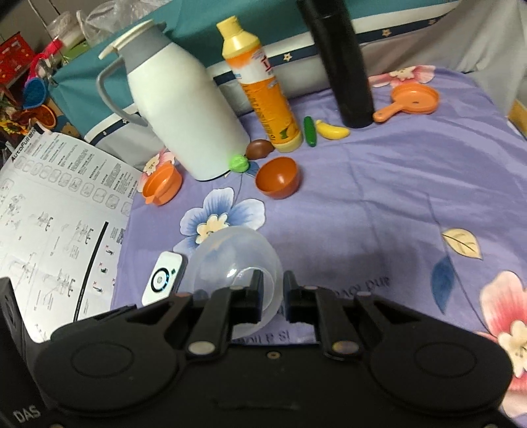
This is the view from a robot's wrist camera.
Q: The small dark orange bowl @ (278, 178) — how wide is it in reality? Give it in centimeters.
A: About 6cm
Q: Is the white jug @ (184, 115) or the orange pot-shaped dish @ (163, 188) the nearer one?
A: The white jug
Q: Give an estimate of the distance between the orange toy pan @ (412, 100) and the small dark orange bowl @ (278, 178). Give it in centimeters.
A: About 29cm
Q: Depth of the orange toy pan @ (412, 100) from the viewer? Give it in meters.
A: About 0.35m
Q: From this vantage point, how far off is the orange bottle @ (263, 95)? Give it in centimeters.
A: About 32cm
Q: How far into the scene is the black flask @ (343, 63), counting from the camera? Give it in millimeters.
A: About 292mm
